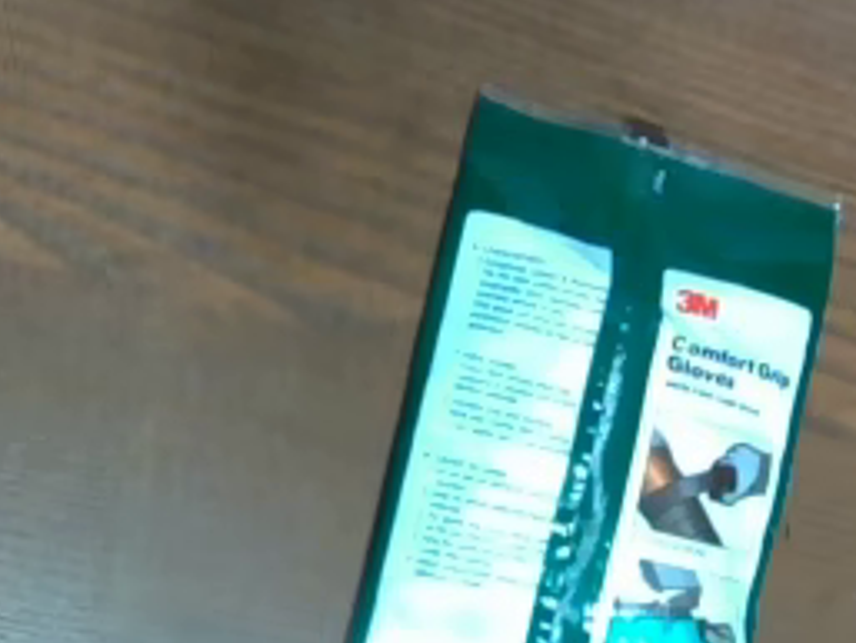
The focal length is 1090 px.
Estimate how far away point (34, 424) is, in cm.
33.0
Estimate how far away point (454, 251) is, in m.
0.365
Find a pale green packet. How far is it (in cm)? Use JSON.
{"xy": [554, 621], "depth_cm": 34.4}
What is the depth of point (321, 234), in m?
0.358
